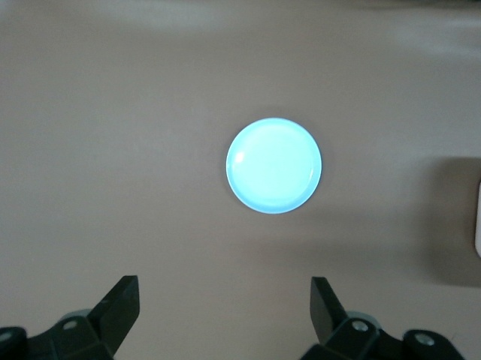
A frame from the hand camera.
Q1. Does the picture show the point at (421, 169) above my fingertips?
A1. Yes.

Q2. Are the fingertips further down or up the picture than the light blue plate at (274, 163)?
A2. Down.

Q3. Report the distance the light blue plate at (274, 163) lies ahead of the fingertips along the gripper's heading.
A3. About 42.3 cm.

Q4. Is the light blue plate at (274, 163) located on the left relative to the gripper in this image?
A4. No

